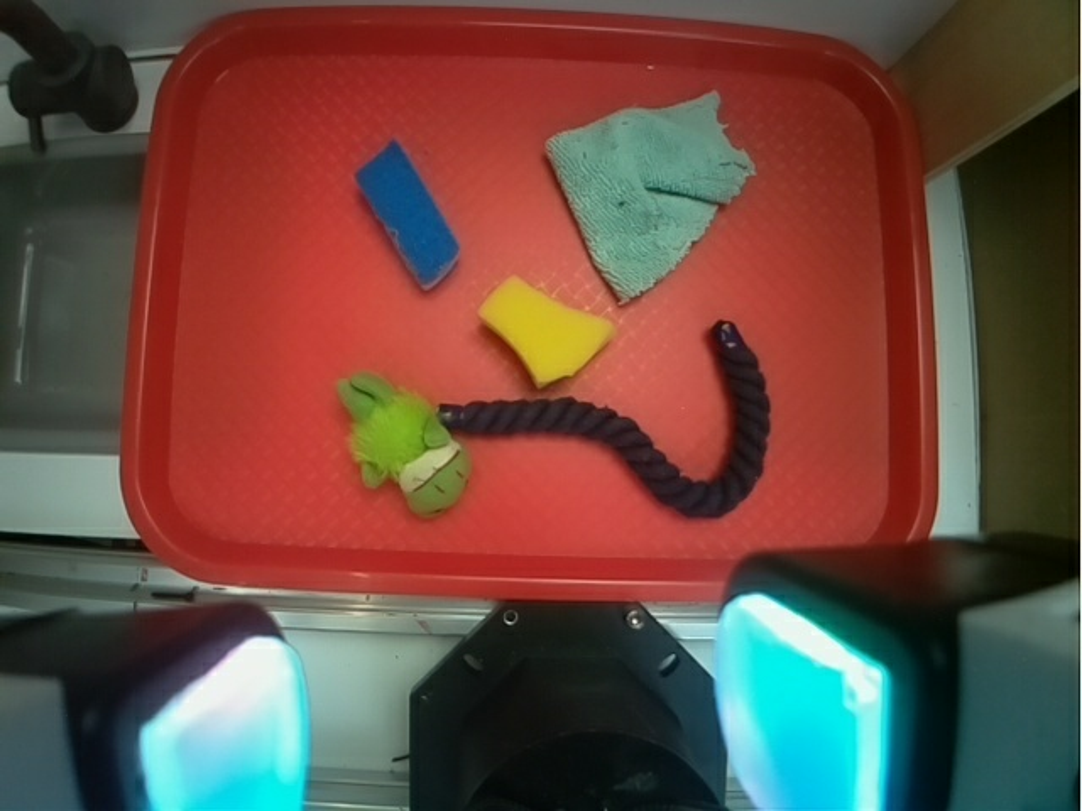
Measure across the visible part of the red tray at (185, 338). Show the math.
True size ≈ 39.3 cm
Edges: (133, 292), (931, 319)
Apparent size = √((931 − 133)² + (319 − 292)²) = 798 px
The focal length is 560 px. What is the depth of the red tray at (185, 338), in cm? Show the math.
Depth = focal length × true size ÷ apparent size = 560 × 39.3 ÷ 798 = 27.6 cm
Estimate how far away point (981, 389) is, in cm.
27.4
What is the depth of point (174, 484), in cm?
26.4
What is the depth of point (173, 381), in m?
0.27
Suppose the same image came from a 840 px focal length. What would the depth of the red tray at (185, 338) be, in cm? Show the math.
Depth = focal length × true size ÷ apparent size = 840 × 39.3 ÷ 798 = 41.4 cm
